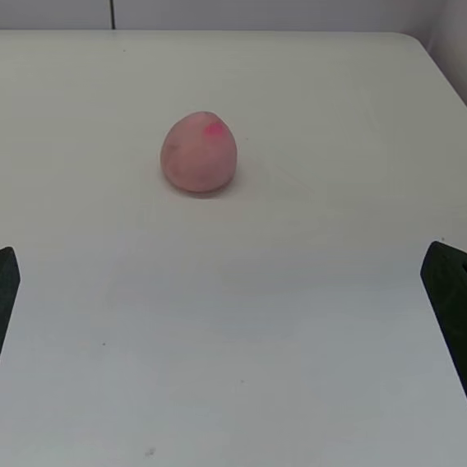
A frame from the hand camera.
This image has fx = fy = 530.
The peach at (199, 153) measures 5.8 centimeters across.
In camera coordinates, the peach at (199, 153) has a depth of 39.0 centimeters.
